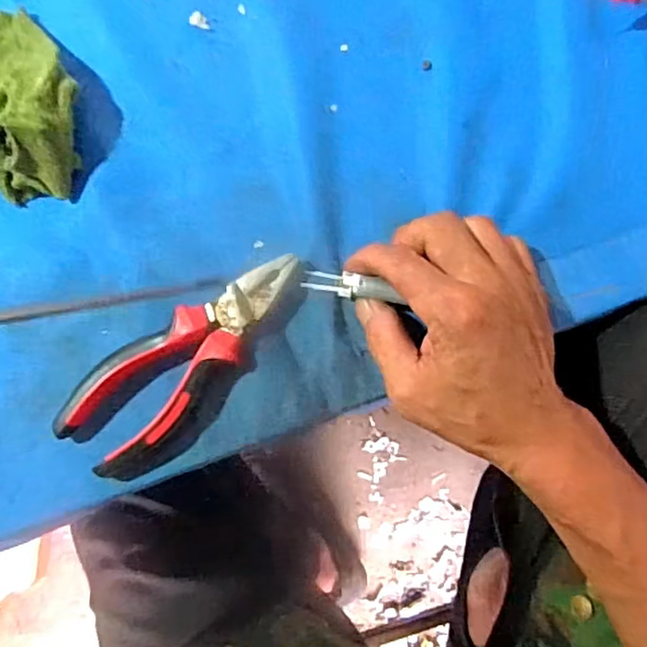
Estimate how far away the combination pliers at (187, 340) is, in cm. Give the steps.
Edge pixels: (58, 439), (301, 263)
Real span across the line of sight ≈ 16.9 cm
Apparent span = √((301 − 58)² + (439 − 263)²) = 300 px
Focal length ≈ 620 px
Distance from the camera = focal length × real span / apparent span = 620 × 16.9 / 300 = 34.9 cm
